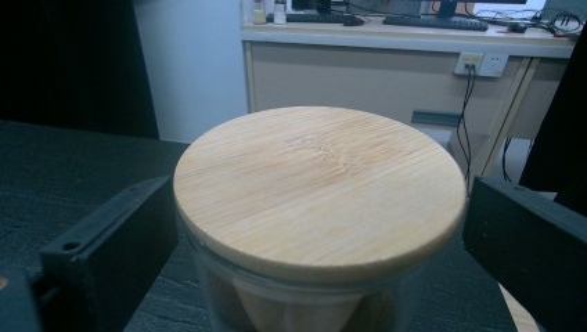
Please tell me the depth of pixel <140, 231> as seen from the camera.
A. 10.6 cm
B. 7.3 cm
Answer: B
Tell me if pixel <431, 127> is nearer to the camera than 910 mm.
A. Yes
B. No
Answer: B
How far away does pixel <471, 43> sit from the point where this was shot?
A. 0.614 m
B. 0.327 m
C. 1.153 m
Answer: C
